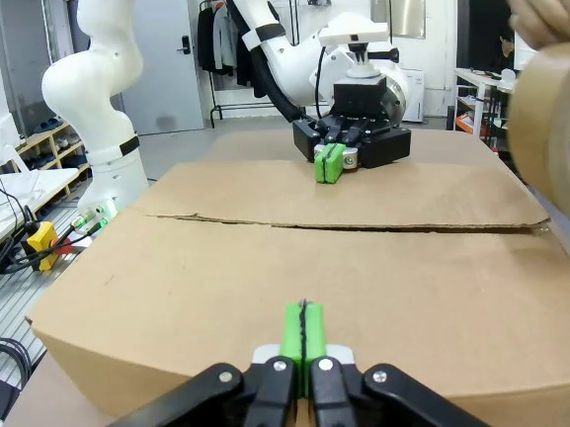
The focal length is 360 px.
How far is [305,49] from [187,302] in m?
0.427

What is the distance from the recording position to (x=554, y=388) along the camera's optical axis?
0.379 ft

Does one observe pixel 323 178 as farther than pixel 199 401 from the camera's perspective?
Yes

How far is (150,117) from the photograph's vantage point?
3779mm

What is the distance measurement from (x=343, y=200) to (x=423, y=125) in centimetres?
367.3

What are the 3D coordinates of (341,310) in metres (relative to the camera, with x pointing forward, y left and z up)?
(0.176, -0.029, -0.050)

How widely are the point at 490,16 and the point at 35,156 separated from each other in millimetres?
4638

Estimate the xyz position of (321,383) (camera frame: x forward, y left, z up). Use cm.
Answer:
(9.4, -1.1, -4.9)

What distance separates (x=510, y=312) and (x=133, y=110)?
4.236m

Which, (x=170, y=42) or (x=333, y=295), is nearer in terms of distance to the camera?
(x=333, y=295)

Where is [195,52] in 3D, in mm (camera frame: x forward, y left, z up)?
(3465, 966, 1742)

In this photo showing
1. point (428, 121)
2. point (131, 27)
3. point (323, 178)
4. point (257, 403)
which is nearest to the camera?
point (257, 403)

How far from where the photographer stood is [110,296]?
0.642ft

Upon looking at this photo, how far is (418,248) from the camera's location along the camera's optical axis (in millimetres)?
216

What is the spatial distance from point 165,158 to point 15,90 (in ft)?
5.339

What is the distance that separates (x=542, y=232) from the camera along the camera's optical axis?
219 mm

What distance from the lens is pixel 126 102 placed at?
368.9 cm

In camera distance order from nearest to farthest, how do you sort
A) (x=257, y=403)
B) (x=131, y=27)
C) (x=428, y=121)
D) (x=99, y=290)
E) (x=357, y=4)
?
(x=257, y=403)
(x=99, y=290)
(x=131, y=27)
(x=357, y=4)
(x=428, y=121)

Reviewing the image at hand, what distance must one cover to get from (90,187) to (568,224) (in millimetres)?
2608

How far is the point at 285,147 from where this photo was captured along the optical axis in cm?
69.2

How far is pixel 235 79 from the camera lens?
386.1 centimetres

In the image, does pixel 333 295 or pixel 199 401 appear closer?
pixel 199 401

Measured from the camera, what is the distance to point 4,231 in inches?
26.35
